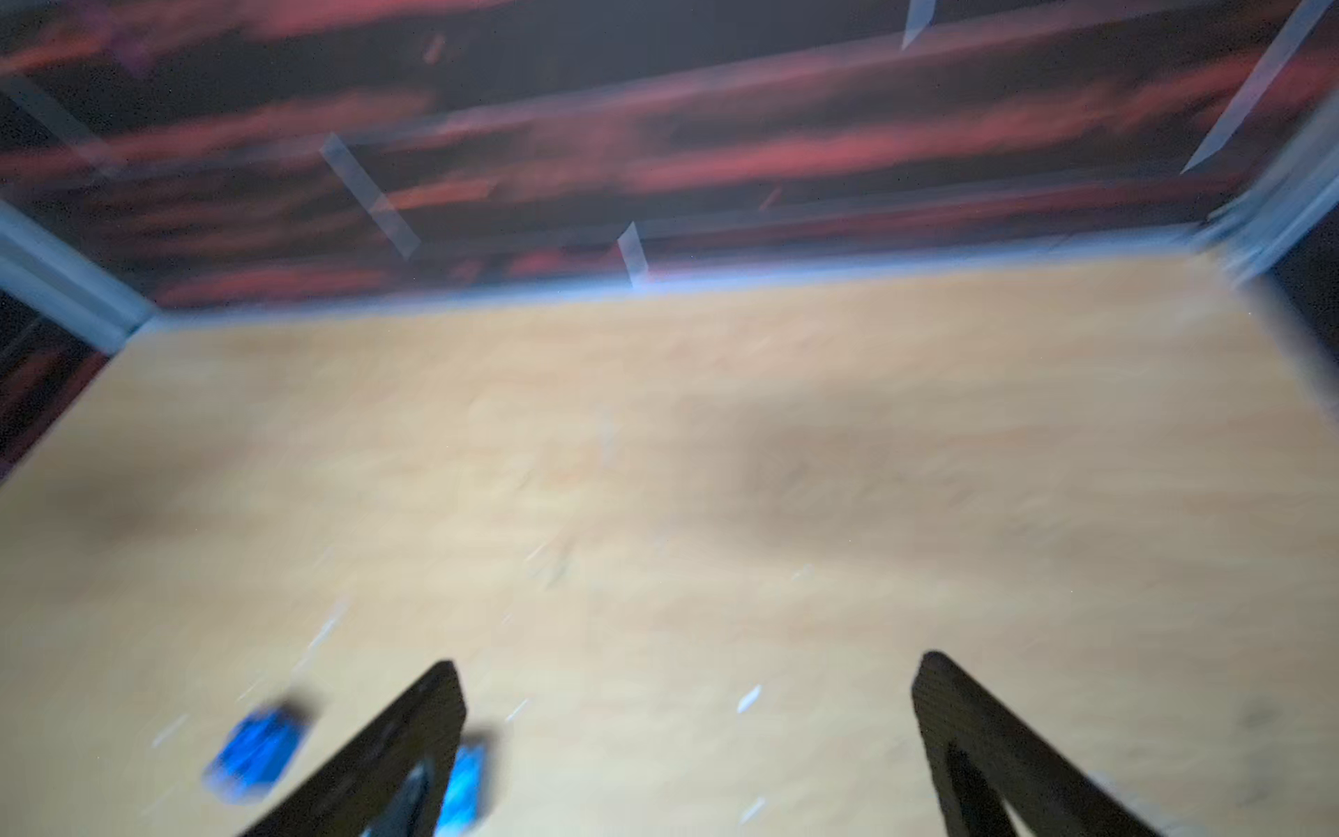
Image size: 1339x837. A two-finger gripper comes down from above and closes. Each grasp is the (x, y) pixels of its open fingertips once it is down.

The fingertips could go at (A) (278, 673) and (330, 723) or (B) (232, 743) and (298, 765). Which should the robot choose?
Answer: B

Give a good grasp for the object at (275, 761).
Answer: [[253, 707], [305, 760]]

